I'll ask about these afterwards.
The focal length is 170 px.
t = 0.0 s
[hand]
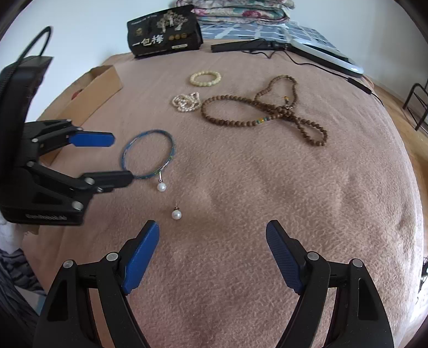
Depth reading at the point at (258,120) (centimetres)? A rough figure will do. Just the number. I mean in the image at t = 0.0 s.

19

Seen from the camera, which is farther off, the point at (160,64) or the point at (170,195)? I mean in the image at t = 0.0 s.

point at (160,64)

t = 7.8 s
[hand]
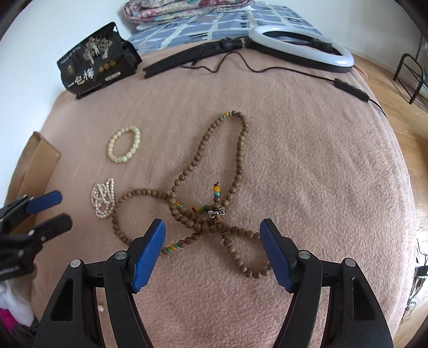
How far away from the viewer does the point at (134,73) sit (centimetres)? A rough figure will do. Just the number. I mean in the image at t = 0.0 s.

36

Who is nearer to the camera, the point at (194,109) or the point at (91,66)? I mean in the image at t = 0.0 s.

point at (194,109)

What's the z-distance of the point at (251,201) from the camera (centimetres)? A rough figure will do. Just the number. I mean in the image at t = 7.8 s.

14

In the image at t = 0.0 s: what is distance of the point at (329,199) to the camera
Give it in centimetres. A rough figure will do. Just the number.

14

